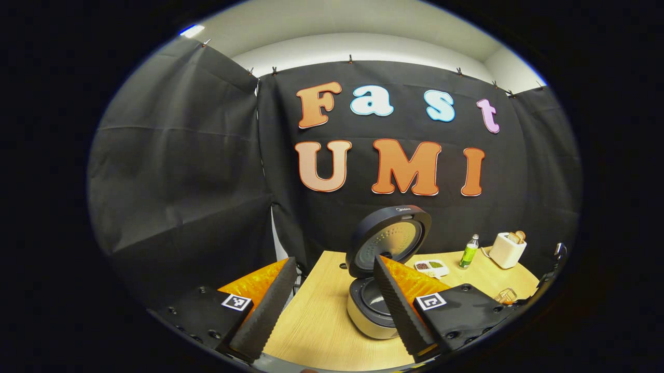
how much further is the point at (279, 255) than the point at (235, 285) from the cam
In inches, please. 40.1
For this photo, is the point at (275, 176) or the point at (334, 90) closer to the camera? point at (334, 90)
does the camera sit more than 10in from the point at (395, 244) Yes
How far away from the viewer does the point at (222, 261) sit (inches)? 22.5
